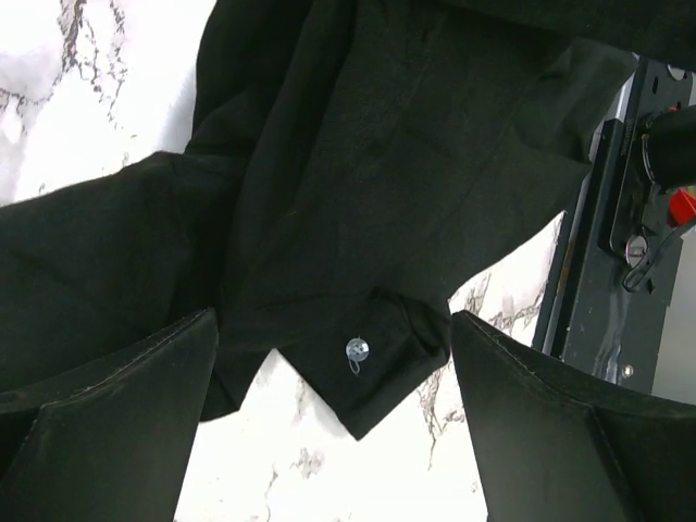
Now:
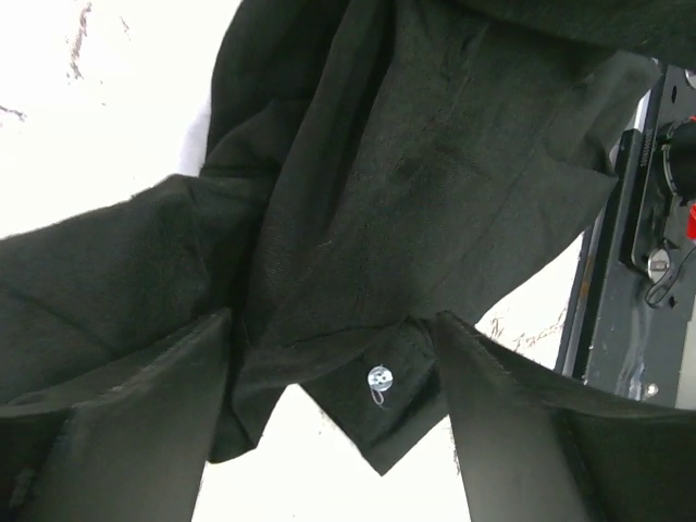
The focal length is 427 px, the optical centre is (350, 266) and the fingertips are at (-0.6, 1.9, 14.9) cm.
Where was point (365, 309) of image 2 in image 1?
[335, 278]
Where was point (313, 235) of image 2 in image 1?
[283, 207]
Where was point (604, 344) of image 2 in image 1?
[581, 326]
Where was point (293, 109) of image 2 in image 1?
[270, 92]
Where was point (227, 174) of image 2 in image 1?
[208, 151]
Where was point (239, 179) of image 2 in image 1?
[219, 156]
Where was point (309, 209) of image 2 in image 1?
[284, 182]
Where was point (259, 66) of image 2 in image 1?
[238, 51]
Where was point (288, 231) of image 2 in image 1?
[260, 202]
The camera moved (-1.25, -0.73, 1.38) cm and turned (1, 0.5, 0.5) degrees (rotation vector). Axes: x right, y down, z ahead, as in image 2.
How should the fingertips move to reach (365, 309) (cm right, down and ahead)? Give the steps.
Match in image 1: (335, 278)
Lens distortion: small
With the camera's turn undone = (335, 278) rotated by (-1, -0.5, -0.5) degrees = (331, 286)
Shift in x = 331 - 365 = -34 px
Pixels from centre = 331 - 350 = -19 px
Depth = (focal length * move right - pixels from centre * move ahead) / shift = (427 * (-1.25) - (-19) * 1.38) / (-34) = (-533.75 - (-26.22)) / (-34) = -507.53 / (-34) = 14.9 cm
Right of the camera = (x - centre x) * depth / focal length = (365 - 350) * 14.9 / 427 = 0.5 cm
Down from the camera = (y - centre y) * depth / focal length = (309 - 266) * 14.9 / 427 = 1.5 cm
From the fingertips = (right, down, depth) - fingertips = (0.5, 1.5, 14.9) - (-0.6, 1.9, 14.9) = (1.1, -0.4, 0.0) cm
Would closing now pinch that exact spot? yes
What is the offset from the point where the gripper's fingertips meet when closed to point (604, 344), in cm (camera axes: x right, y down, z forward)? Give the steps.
Match in image 1: (581, 326)
Lens distortion: small
With the camera's turn undone = (581, 326) rotated by (-1, -0.5, -0.5) degrees = (577, 331)
Shift in x = 577 - 604 = -27 px
Pixels from centre = 577 - 350 = 227 px
Depth = (focal length * move right - pixels from centre * move ahead) / shift = (427 * (-1.25) - 227 * 1.38) / (-27) = (-533.75 - 313.26) / (-27) = -847.01 / (-27) = 31.4 cm
Right of the camera = (x - centre x) * depth / focal length = (604 - 350) * 31.4 / 427 = 18.7 cm
Down from the camera = (y - centre y) * depth / focal length = (344 - 266) * 31.4 / 427 = 5.7 cm
From the fingertips = (right, down, depth) - fingertips = (18.7, 5.7, 31.4) - (-0.6, 1.9, 14.9) = (19.3, 3.8, 16.5) cm
Would closing now pinch that exact spot? no
